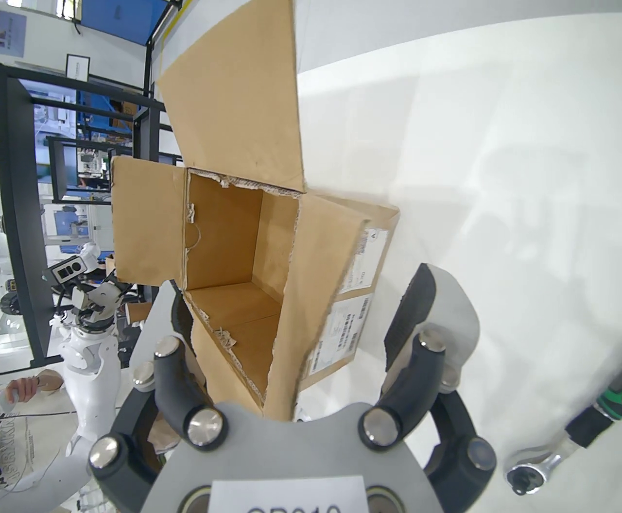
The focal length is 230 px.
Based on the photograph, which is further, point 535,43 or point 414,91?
point 414,91

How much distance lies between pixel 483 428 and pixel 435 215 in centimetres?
23.3

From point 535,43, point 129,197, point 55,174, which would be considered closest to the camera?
point 535,43

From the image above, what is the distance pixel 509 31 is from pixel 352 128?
0.193m

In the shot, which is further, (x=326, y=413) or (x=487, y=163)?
(x=326, y=413)

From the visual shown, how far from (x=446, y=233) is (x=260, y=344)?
0.284 metres

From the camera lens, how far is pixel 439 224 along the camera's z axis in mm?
255

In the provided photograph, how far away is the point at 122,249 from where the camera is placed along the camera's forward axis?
382mm

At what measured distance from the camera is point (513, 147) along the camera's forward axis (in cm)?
19.9

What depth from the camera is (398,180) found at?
28.7 cm

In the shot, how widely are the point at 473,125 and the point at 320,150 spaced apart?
0.219m

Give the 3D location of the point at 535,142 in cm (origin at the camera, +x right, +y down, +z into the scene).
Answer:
(20.4, -9.6, 18.7)

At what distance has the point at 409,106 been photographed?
269 millimetres

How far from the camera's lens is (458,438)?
6.7cm

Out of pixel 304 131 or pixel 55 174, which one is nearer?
pixel 304 131

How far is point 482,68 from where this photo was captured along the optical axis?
209 millimetres

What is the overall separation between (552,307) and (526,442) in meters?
0.136

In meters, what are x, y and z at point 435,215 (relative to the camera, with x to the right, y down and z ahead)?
(0.149, -0.040, 0.258)

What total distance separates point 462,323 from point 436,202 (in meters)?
0.220

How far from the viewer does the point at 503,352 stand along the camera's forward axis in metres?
0.216

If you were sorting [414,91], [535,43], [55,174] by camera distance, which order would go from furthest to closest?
[55,174] > [414,91] > [535,43]

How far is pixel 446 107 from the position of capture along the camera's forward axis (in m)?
0.238

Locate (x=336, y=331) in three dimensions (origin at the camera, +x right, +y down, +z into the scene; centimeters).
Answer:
(4.2, 9.9, 29.0)
